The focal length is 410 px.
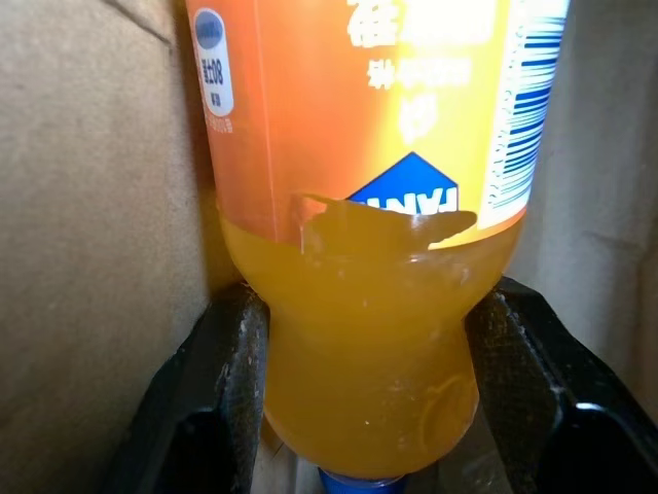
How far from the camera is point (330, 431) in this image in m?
0.096

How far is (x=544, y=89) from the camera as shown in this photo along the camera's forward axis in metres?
0.063

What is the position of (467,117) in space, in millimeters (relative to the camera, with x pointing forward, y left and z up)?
(60, -21, 19)

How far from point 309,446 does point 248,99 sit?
3.25 inches

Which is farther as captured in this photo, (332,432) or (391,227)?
(332,432)

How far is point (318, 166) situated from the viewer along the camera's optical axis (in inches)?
2.43

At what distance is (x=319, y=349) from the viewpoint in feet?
0.266

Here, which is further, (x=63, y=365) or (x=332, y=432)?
(x=332, y=432)

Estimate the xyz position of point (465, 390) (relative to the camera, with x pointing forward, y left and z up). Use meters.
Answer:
(0.095, -0.033, -0.034)

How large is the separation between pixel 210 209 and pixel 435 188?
0.046 metres

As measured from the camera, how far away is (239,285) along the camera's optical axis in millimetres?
87

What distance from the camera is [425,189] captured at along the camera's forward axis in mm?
62

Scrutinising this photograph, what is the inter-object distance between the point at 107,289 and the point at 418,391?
0.216 feet

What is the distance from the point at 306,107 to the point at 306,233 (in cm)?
1.9

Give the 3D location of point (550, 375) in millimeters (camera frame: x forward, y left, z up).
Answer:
(61, -34, -20)

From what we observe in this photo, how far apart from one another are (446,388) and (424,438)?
0.016 metres

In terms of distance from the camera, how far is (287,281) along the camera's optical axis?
0.071 metres

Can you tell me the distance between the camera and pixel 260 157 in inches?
2.48

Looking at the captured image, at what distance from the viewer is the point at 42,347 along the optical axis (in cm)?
5.5

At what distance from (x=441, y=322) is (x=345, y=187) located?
0.106ft

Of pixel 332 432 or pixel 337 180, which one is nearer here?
pixel 337 180
